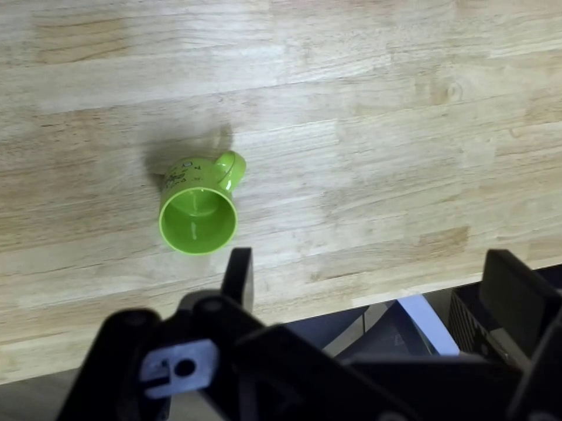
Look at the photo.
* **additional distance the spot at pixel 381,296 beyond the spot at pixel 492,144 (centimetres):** 10
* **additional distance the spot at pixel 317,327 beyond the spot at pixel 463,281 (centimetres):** 29
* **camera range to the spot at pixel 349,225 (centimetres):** 63
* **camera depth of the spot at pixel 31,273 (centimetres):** 57
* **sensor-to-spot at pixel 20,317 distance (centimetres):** 59
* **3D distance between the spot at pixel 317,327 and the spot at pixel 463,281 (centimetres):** 40
